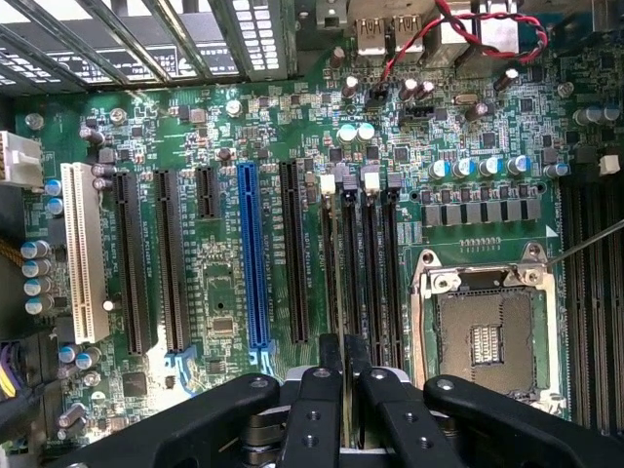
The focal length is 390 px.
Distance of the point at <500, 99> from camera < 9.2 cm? no
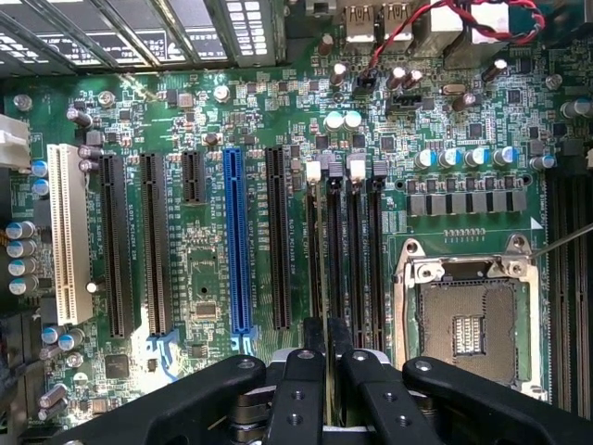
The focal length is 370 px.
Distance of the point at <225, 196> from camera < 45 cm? yes
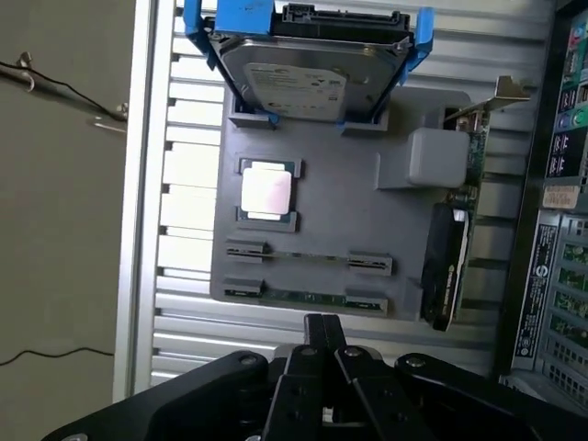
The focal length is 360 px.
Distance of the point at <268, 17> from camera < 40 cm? yes
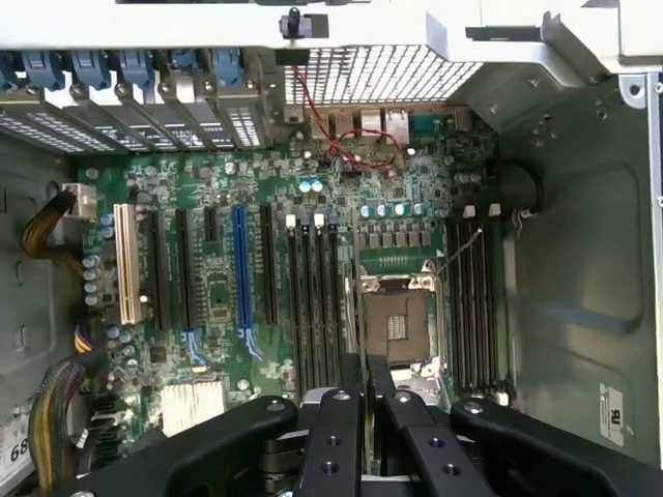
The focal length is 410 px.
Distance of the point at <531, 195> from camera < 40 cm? yes
